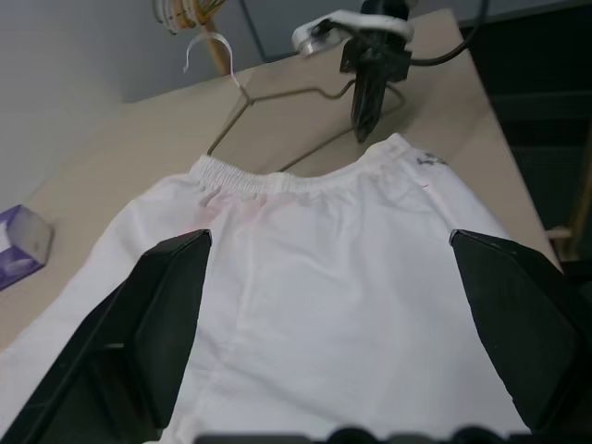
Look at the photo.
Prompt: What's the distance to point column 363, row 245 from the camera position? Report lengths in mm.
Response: 283mm.

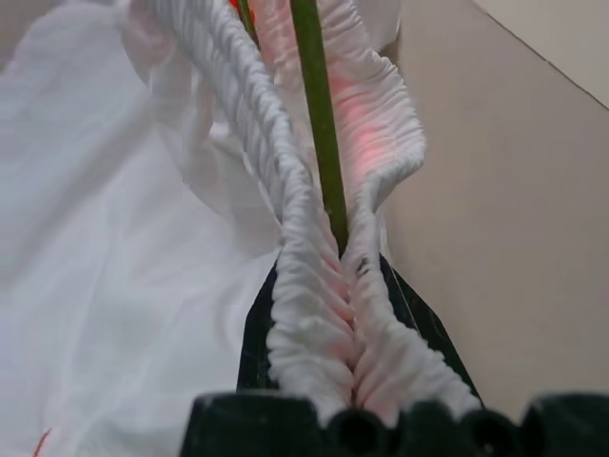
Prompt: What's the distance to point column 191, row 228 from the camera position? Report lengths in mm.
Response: 195mm.

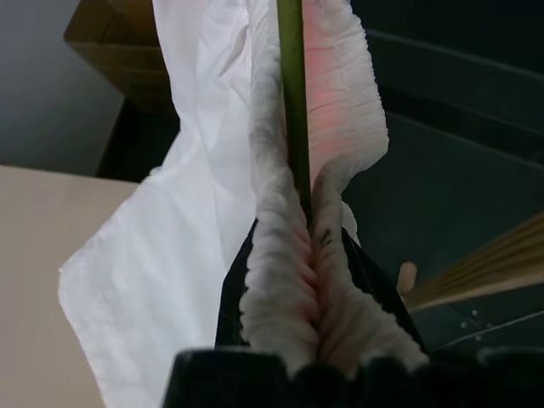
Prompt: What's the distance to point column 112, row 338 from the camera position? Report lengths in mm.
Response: 269mm.

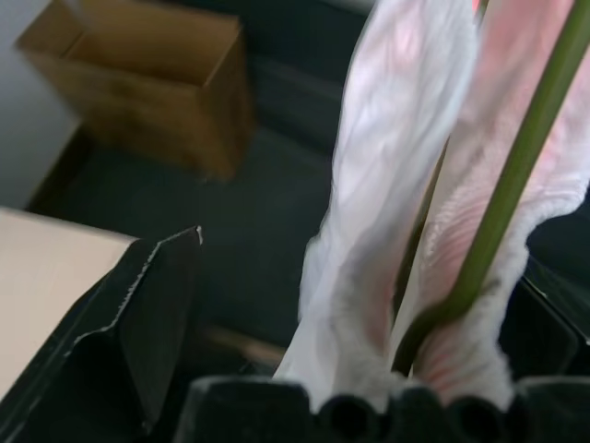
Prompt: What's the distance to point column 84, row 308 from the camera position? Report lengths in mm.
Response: 63mm.

